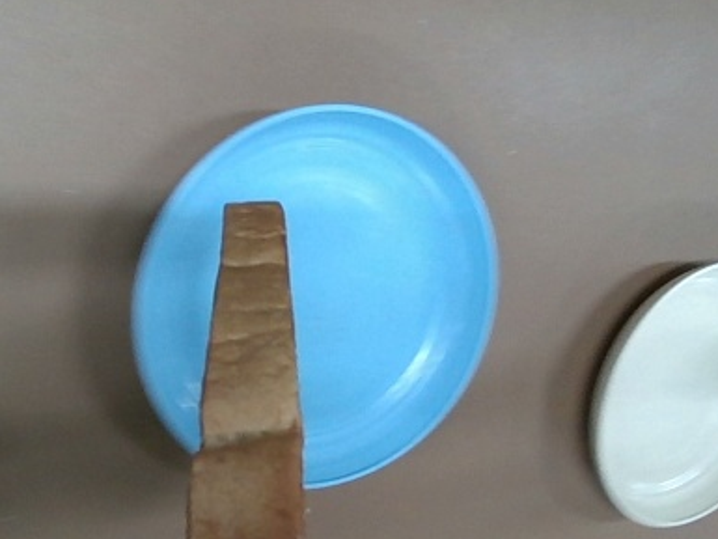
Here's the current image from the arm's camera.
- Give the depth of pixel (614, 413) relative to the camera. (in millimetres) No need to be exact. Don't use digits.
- Five hundred ten millimetres
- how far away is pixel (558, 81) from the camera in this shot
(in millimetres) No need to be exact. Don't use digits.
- Four hundred thirty-eight millimetres
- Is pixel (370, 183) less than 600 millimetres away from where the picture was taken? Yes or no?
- Yes
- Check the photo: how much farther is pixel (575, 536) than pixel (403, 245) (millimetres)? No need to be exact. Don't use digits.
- One hundred thirty millimetres
